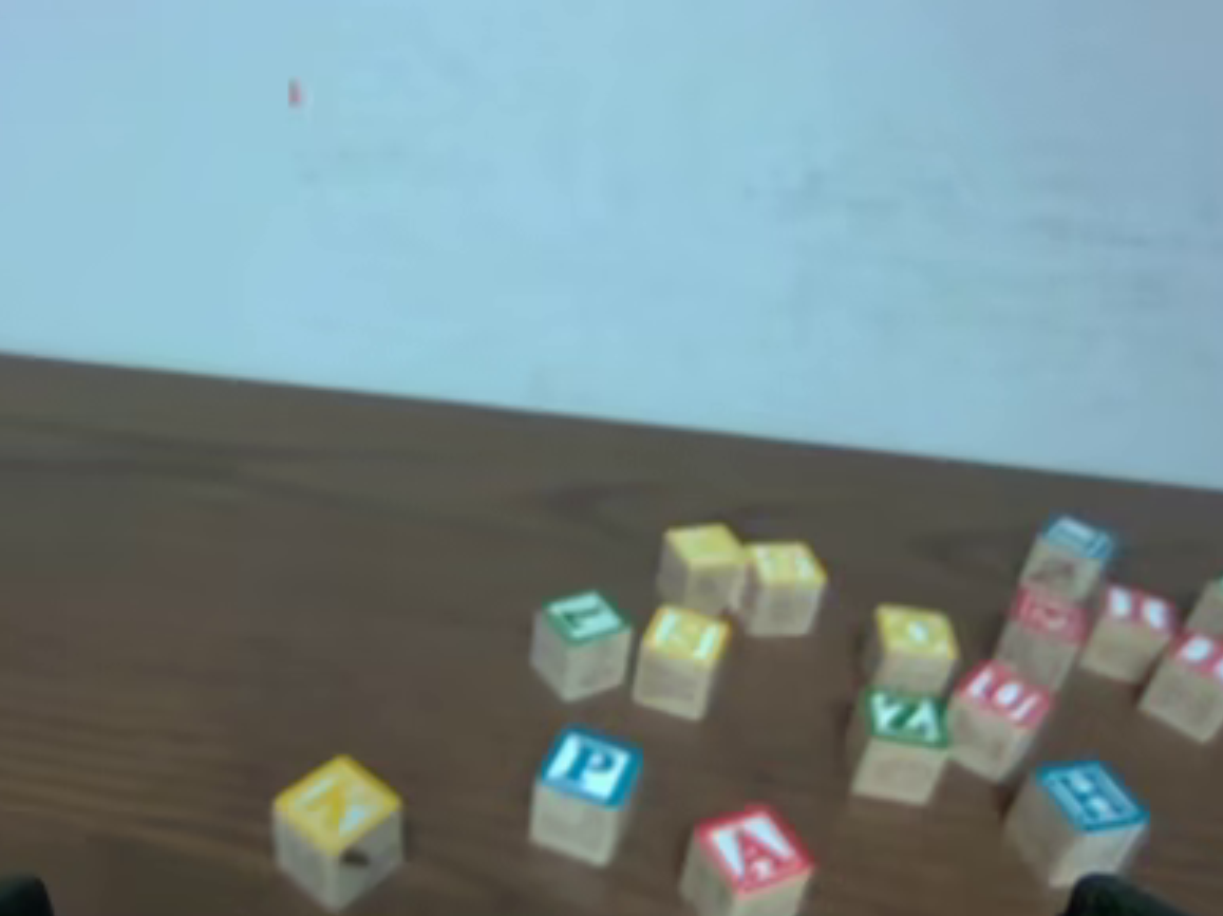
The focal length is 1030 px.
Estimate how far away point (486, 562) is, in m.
0.500
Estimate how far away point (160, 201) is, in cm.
57.8
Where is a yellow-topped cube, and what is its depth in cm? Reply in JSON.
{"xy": [701, 575], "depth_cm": 46.0}
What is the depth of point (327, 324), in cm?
61.3
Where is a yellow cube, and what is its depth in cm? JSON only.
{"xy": [784, 572], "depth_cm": 45.8}
